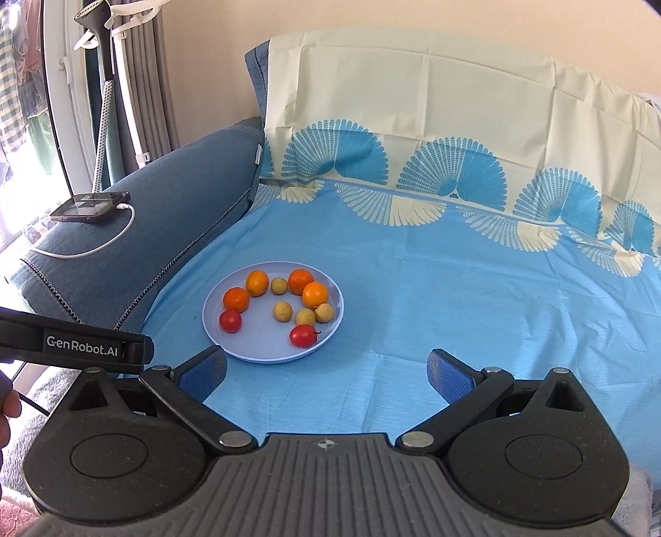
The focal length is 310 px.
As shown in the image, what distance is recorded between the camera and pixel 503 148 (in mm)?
589

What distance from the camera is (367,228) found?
604 mm

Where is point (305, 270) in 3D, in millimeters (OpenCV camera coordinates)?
(-33, -11, 457)

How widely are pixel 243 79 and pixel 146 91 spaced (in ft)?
1.109

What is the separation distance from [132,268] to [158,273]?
59 mm

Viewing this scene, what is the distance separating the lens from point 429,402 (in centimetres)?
32.0

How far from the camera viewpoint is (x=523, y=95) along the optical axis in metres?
0.513

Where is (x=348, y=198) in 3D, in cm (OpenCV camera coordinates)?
(4.4, -17.8, 67.5)

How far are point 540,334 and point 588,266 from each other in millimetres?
293

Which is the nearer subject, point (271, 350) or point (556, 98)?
point (271, 350)

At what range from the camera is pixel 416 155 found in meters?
0.651

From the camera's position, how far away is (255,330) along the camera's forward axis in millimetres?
402

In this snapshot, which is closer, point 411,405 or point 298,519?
point 298,519

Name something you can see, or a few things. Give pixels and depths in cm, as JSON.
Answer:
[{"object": "pale blue plate", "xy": [255, 347], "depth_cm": 38.1}, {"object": "blue sofa armrest", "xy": [141, 216], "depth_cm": 40.2}, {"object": "phone", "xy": [91, 206], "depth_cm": 36.0}]

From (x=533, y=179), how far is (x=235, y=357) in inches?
28.70

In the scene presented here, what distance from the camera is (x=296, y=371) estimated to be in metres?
0.359

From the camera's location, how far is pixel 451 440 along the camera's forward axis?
58 millimetres

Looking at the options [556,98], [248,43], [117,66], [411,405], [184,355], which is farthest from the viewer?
[248,43]
